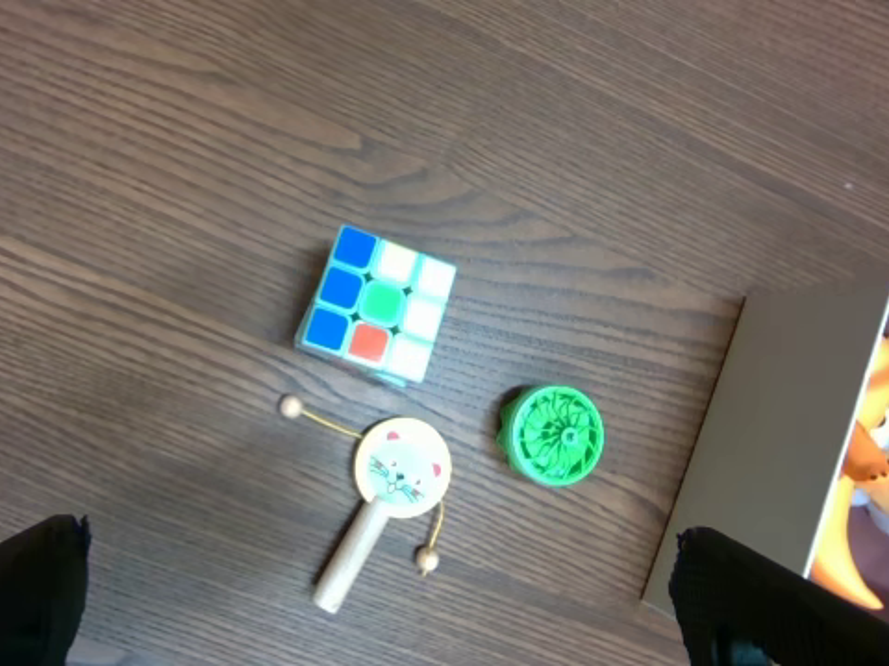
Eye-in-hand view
Prompt: If the robot visits the coloured puzzle cube at (378, 304) first and then the green round disc, which way does it travel between them, right or left?
1: right
2: left
Response: 1

Prompt: If this photo were flipped left-to-right, would the green round disc be to the right or left of the coloured puzzle cube at (378, 304)?
1: left
2: right
Response: 1

Prompt: If objects in the photo were listed from top to bottom, which of the coloured puzzle cube at (378, 304) or the green round disc would come earlier?
1: the coloured puzzle cube
2: the green round disc
Response: 1

